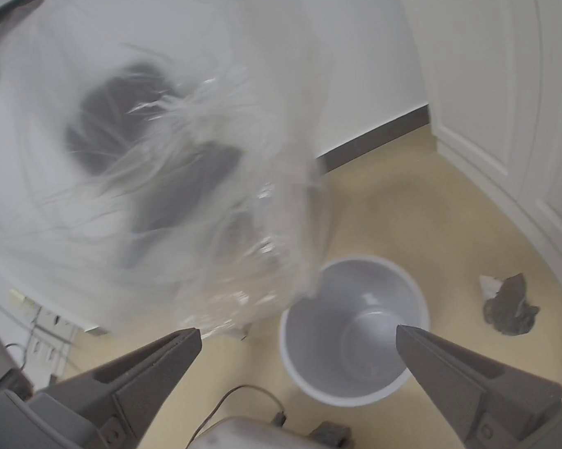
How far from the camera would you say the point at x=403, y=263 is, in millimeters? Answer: 512 mm
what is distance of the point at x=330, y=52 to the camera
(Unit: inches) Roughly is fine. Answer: 23 in
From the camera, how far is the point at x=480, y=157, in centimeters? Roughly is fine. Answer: 41 cm
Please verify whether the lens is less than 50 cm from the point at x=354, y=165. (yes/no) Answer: no
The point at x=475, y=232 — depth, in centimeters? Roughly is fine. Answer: 44 cm
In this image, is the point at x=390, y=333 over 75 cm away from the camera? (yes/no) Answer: no
